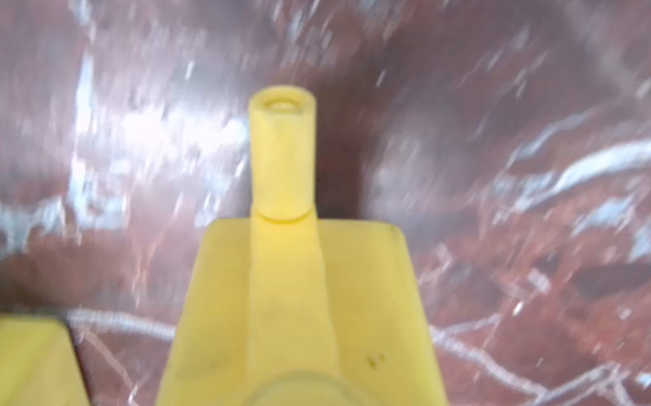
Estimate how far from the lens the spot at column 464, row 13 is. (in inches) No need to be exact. 4
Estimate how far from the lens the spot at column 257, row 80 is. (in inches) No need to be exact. 5
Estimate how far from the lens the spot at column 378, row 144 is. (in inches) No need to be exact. 5
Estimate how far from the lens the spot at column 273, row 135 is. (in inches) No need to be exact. 3
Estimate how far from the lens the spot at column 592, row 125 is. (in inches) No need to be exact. 5
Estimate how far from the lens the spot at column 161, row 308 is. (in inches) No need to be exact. 6
